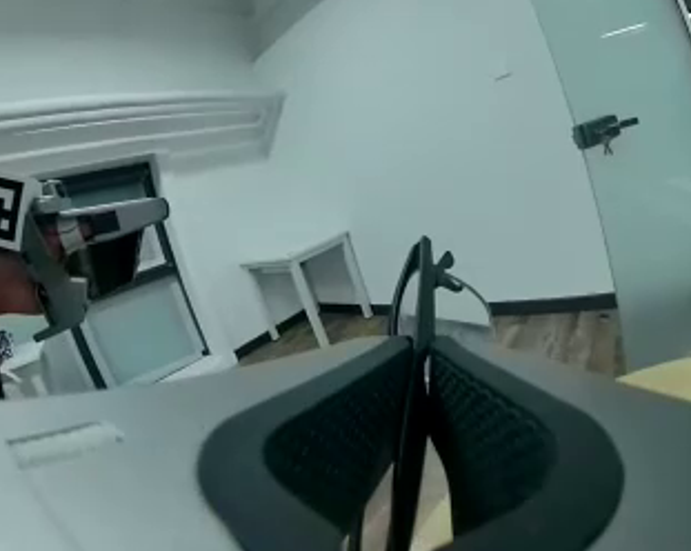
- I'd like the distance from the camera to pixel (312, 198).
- Maybe 282.7 centimetres.
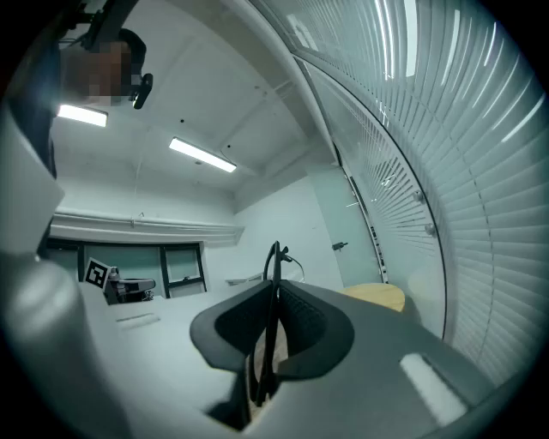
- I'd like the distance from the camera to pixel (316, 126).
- Maybe 242.2 centimetres.
